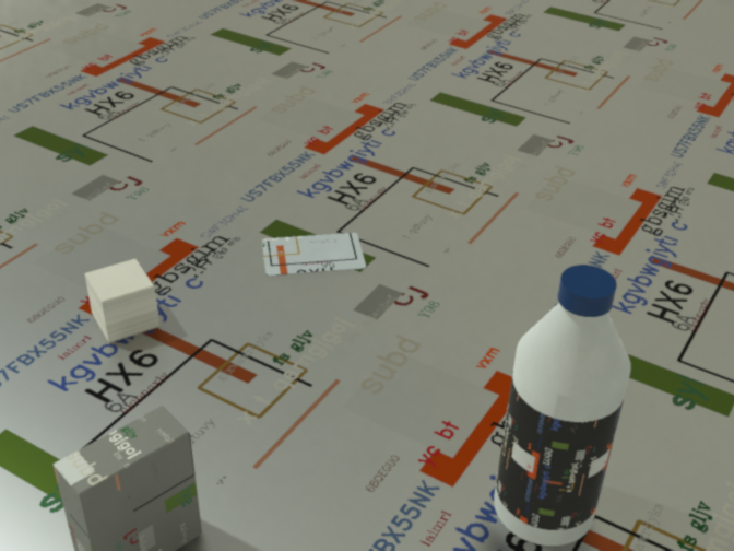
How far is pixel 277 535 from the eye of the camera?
24.01 inches

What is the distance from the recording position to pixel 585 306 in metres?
0.515

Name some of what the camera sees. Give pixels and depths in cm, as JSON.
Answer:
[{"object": "cube", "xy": [122, 300], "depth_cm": 73.5}, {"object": "card", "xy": [312, 254], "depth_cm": 85.0}, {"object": "box", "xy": [132, 488], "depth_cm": 54.4}, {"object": "bottle", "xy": [563, 413], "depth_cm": 54.0}]

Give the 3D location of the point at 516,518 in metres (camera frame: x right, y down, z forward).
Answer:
(0.093, 0.152, 0.606)

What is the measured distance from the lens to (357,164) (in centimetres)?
97.6

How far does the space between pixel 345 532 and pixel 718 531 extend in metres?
0.238

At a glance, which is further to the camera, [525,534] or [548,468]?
[525,534]

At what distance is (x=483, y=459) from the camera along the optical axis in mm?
664

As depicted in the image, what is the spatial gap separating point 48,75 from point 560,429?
807 millimetres

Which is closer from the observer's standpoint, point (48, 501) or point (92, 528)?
point (92, 528)

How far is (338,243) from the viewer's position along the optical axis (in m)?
0.864

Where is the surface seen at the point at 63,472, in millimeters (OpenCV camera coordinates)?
(-164, 107, 529)

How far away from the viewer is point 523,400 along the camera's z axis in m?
0.555

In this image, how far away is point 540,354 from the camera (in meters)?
0.539

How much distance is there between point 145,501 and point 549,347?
0.805 ft

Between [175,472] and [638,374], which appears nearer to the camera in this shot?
[175,472]

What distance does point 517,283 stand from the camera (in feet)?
2.703

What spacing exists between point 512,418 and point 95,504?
9.49 inches
